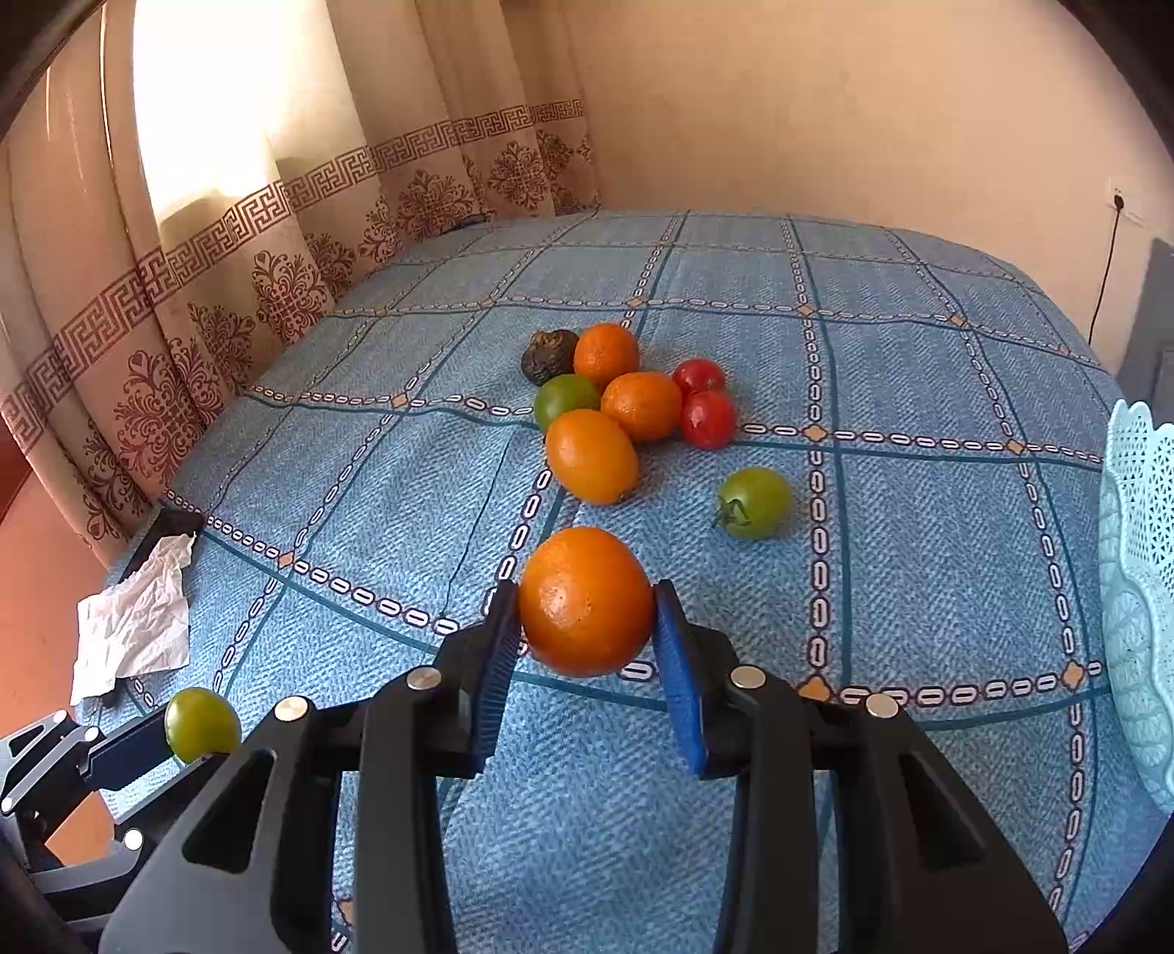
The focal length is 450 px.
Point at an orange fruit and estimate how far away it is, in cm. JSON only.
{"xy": [585, 594], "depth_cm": 10.8}
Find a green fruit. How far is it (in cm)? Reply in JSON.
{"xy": [756, 494], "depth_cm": 16.1}
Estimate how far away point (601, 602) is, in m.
0.107
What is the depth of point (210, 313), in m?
0.374
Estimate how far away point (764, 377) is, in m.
0.237
